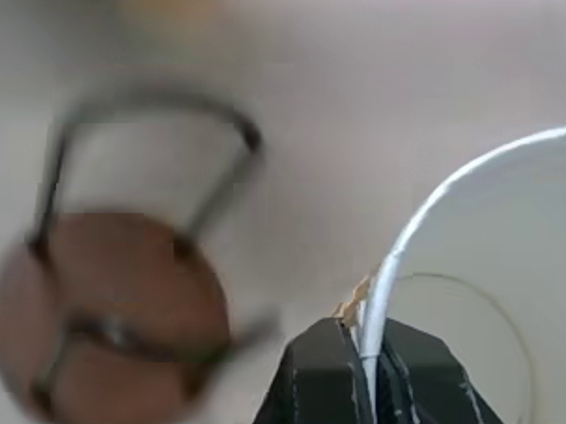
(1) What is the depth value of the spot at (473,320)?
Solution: It's about 5.9 inches away.
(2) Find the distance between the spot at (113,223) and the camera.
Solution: Approximately 13.0 inches.
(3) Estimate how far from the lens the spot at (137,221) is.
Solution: It's 13.2 inches away.
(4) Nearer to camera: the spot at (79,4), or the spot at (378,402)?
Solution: The spot at (378,402), by the look of it.
